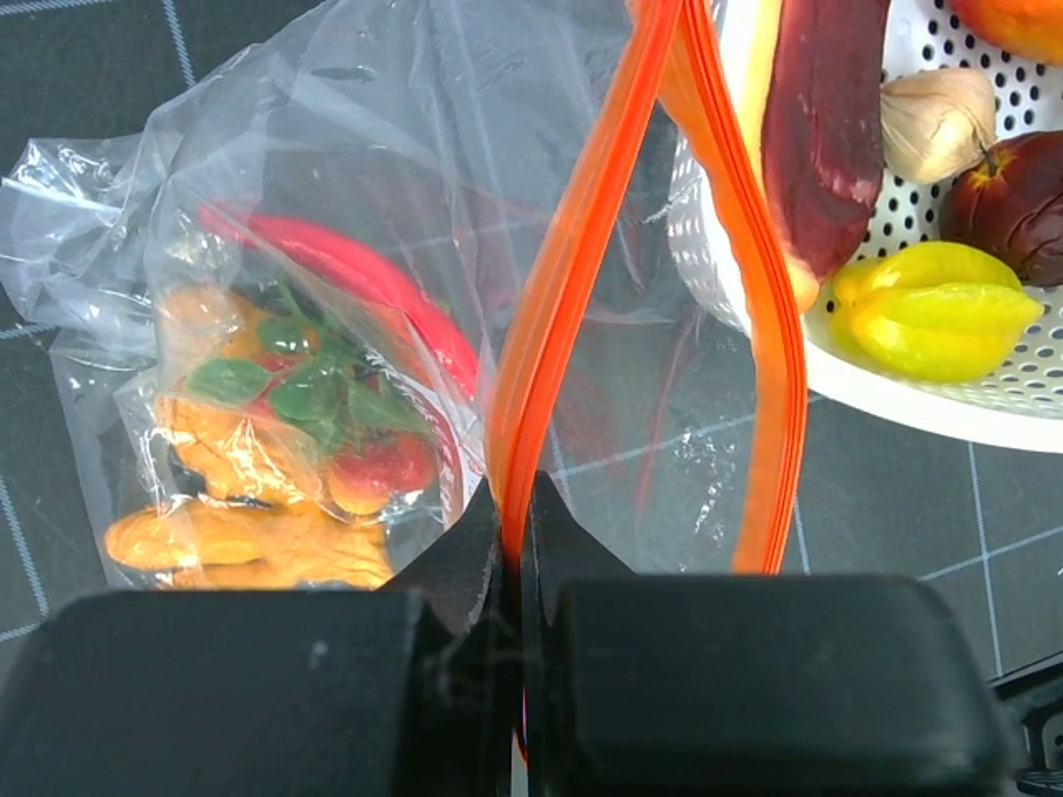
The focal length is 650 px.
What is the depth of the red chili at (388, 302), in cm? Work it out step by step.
Real span ≈ 10.1 cm
Edges: (252, 214), (477, 359)
Span in the image = sqrt((477 - 252)^2 + (359 - 214)^2) = 268 px
Distance = focal length * real span / span in the image = 650 * 10.1 / 268 = 24.5 cm
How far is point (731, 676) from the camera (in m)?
0.031
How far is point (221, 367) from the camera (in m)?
0.238
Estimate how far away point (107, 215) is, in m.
0.235
